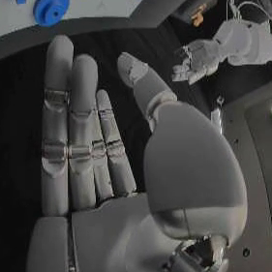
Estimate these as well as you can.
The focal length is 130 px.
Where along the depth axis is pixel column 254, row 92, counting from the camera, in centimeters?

202.0

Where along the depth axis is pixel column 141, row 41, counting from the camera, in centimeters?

133.0

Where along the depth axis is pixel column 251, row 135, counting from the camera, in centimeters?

167.1

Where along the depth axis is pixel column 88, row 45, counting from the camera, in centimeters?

79.7

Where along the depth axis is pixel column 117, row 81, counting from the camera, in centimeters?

88.9

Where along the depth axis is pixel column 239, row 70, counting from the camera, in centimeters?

205.1

